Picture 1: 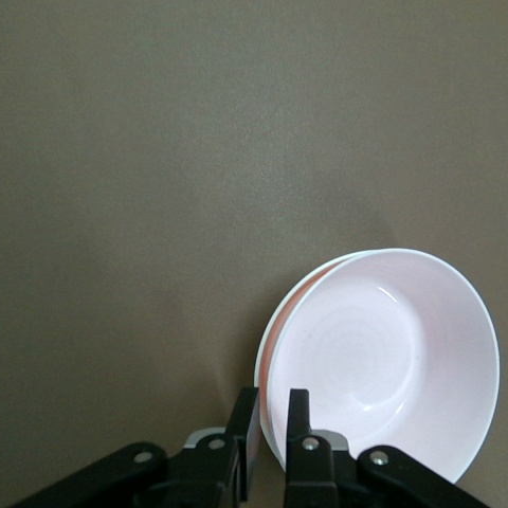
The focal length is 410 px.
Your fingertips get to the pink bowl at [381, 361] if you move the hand 5.5 centimeters to the right, 0.1 centimeters up and 6.1 centimeters forward.
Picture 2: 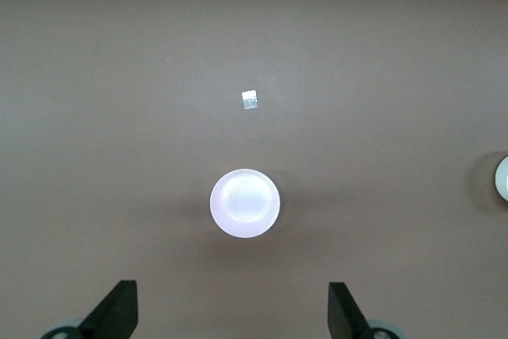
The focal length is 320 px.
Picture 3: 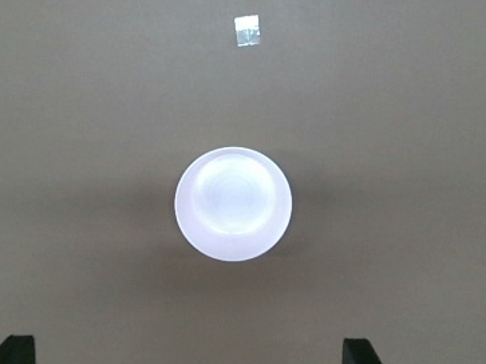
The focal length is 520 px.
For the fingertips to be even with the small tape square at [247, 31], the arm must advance 39.9 centimeters.
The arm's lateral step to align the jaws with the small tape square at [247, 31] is 3.4 centimeters to the right.
